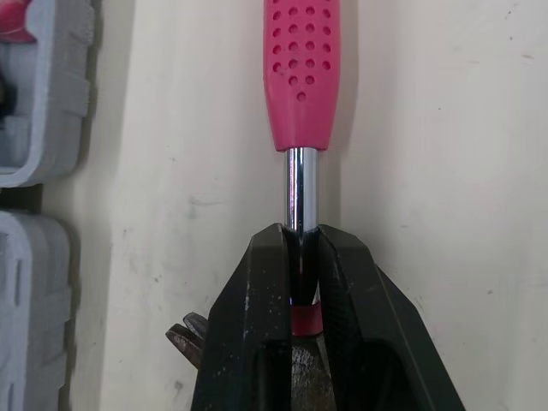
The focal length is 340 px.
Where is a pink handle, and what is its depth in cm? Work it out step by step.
Position in the image: (301, 68)
Edge pixels: (264, 75), (339, 75)
Size in the image = 339 - 264 = 75 px
Real size ≈ 2.1 cm
Distance = focal length * real size / size in the image = 340 * 2.1 / 75 = 9.5 cm
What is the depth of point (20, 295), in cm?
11.1
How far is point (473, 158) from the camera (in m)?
0.093
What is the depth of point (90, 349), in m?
0.125
